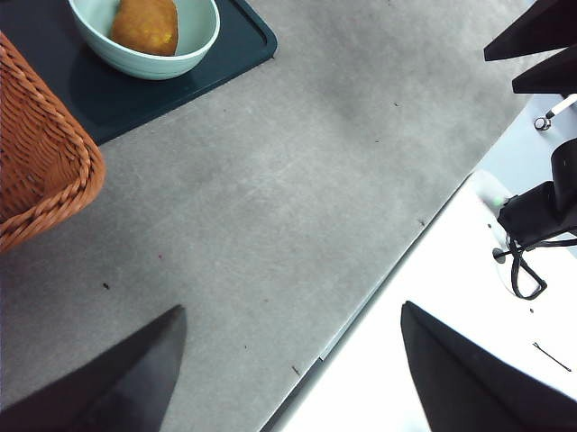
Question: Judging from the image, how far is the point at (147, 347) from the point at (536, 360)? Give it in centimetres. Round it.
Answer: Looks like 47 cm.

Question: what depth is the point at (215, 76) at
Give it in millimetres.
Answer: I'd estimate 410 mm.

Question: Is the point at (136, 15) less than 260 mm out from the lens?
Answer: No

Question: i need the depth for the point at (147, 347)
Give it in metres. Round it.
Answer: The depth is 0.10 m.

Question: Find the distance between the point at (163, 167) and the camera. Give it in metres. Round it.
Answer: It's 0.35 m away.

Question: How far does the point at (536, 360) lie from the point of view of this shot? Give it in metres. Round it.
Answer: It's about 0.44 m away.

